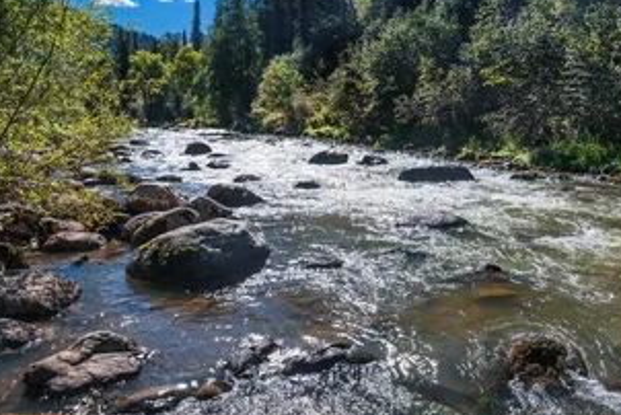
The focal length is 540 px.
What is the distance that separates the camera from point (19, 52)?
967 centimetres

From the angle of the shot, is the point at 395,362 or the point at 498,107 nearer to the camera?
the point at 395,362

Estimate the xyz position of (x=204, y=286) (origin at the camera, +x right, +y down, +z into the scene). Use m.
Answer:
(-1.75, 1.32, 9.74)

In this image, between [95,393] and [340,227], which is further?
[340,227]

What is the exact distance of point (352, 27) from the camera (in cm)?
6442

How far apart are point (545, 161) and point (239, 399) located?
72.7 ft

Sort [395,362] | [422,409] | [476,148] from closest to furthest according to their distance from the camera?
[422,409] → [395,362] → [476,148]

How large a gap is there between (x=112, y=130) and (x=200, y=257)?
3.31 meters

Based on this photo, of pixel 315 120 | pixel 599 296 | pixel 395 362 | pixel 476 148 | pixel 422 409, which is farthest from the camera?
pixel 315 120

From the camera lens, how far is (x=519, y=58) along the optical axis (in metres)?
27.4

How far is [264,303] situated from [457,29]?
3709 centimetres

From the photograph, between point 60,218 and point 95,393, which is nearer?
point 95,393

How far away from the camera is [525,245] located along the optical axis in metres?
11.4

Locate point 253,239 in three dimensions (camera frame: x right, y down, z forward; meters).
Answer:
(-1.03, 0.58, 10.82)

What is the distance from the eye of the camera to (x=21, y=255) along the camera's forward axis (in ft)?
35.5

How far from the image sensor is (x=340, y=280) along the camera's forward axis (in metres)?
9.82

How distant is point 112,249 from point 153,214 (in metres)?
1.48

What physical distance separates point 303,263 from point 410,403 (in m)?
5.29

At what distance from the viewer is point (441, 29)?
132 ft

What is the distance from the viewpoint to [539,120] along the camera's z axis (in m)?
26.4

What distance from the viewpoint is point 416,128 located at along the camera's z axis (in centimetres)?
3789

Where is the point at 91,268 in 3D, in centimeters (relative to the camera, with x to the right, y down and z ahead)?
(-405, 109, 1094)

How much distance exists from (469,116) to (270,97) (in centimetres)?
3001
